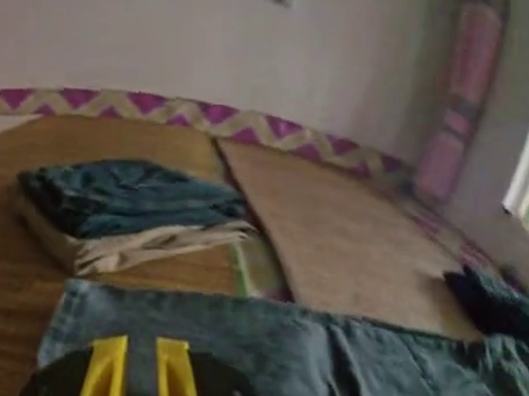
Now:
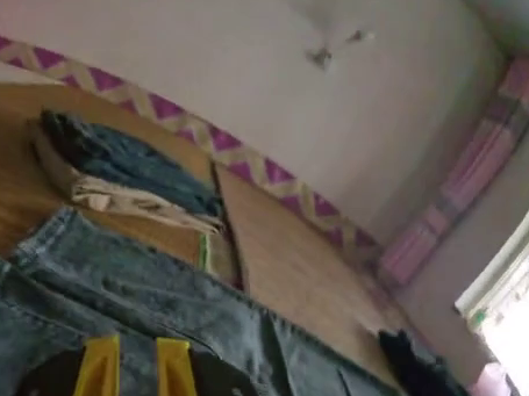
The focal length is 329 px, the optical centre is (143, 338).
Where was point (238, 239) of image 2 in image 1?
[272, 233]
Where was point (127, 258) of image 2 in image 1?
[158, 324]
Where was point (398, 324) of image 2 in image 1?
[456, 249]
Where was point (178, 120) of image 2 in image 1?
[165, 109]
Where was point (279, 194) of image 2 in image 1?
[292, 147]
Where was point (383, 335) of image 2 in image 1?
[449, 276]
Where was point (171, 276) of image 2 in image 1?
[211, 318]
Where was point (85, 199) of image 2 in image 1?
[92, 268]
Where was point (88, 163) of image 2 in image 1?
[84, 223]
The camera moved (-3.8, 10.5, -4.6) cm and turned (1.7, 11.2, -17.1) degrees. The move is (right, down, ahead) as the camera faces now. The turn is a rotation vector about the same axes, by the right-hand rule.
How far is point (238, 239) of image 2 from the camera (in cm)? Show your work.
Same point in image 1: (272, 233)
Lens distortion: too large to triangulate
Estimated depth ≈ 84.8 cm
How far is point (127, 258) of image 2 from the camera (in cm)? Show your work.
Same point in image 1: (158, 324)
Lens distortion: small
Corrected for the turn = (158, 324) rotated by (-1.7, -11.2, 17.1) degrees = (96, 329)
Disparity in y = 329 − 258 = 71 px
Pixels from centre = 329 − 338 = -9 px
Depth = (focal length × move down − pixels from centre × move ahead) ÷ disparity = (329 × 10.5 − (-9) × (-4.6)) ÷ 71 = (3454.5 − 41.4) ÷ 71 = 3413.1 ÷ 71 = 48.1 cm
